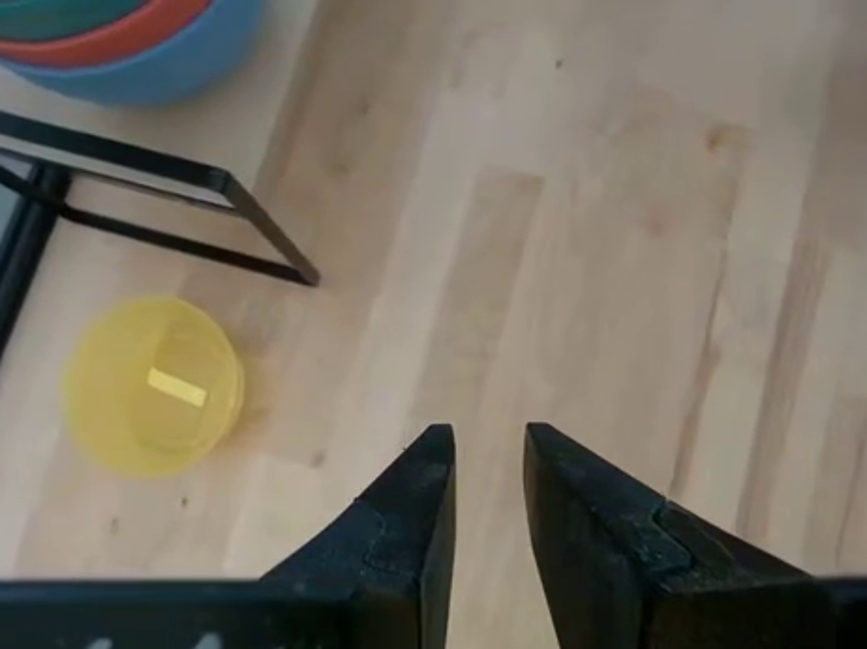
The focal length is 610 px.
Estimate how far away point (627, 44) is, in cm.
47.2
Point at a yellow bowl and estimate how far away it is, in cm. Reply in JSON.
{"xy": [154, 377], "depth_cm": 43.8}
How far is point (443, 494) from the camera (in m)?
0.075
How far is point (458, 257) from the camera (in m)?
0.448
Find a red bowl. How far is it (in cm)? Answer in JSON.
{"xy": [124, 38], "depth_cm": 23.5}
